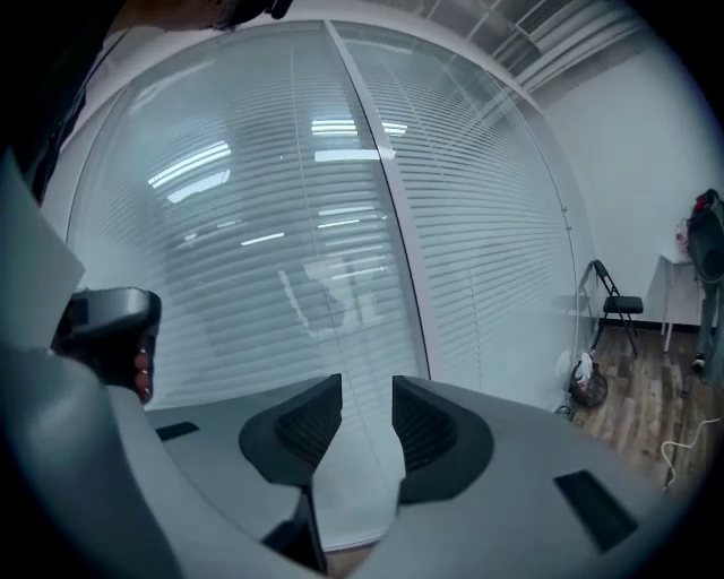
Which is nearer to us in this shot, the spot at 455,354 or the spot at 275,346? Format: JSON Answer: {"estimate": "spot at 275,346"}
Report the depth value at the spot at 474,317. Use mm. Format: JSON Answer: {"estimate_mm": 353}
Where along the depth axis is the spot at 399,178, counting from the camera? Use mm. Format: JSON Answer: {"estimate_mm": 301}
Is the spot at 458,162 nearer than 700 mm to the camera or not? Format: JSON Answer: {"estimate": true}
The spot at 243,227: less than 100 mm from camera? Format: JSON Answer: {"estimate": false}
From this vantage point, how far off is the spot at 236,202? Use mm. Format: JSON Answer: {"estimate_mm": 238}
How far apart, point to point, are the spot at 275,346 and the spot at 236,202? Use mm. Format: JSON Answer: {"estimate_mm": 260}
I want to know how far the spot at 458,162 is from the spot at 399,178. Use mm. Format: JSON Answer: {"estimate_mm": 203}
